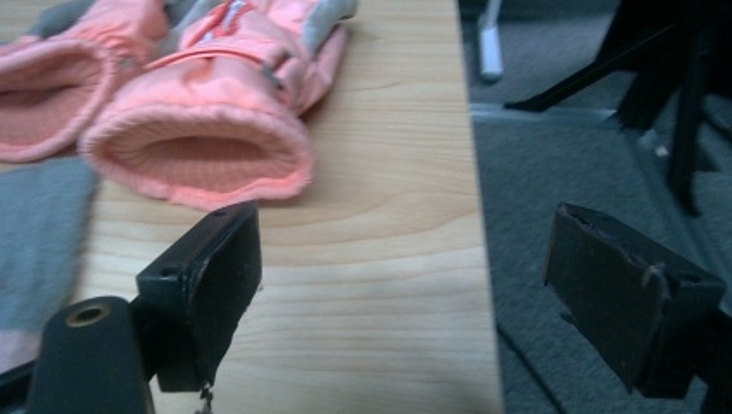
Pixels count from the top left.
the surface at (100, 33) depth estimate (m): 0.208
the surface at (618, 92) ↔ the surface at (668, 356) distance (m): 1.499
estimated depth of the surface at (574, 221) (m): 0.084
